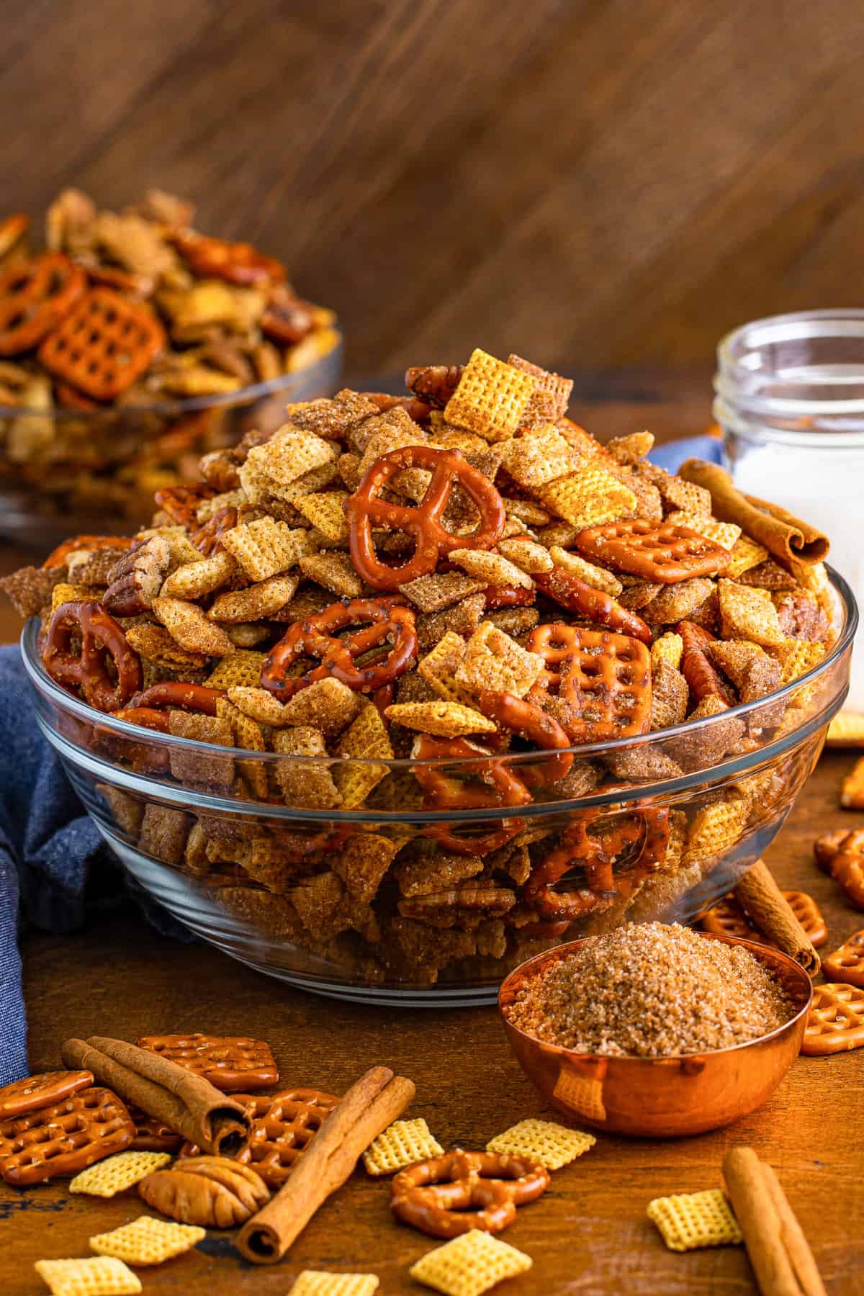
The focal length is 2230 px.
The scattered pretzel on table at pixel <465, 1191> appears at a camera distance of 22.2 in.
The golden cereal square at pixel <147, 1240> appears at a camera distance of 21.6 in.
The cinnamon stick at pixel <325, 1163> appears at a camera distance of 22.4 in.
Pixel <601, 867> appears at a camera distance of 24.3 in.
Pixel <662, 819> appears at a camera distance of 24.3 in.
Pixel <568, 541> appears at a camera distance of 25.5 in.
